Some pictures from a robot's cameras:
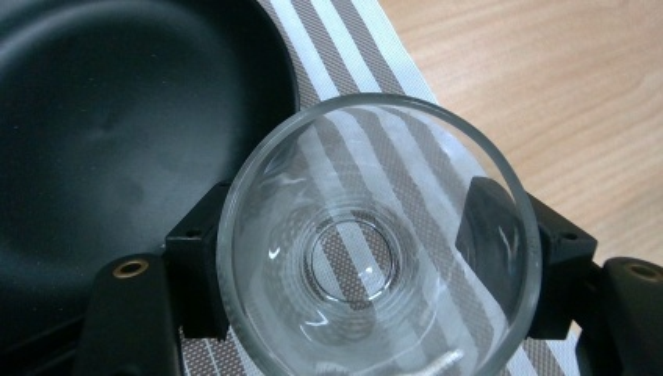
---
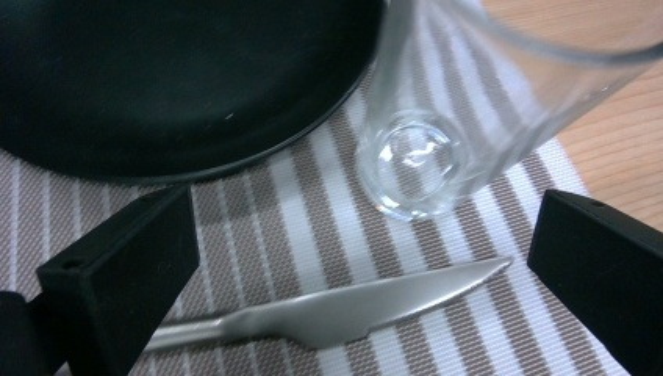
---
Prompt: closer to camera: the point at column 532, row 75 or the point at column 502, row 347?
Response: The point at column 502, row 347

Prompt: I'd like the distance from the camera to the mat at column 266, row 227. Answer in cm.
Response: 15.5 cm

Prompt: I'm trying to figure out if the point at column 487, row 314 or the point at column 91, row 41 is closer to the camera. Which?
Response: The point at column 487, row 314

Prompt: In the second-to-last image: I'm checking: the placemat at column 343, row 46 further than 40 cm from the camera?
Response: Nope

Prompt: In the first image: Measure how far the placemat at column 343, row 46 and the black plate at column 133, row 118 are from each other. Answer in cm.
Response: 12.6 cm

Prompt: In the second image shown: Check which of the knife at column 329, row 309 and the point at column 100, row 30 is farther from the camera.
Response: The point at column 100, row 30

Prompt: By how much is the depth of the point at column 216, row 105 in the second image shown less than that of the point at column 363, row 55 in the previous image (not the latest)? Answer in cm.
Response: 3.4 cm

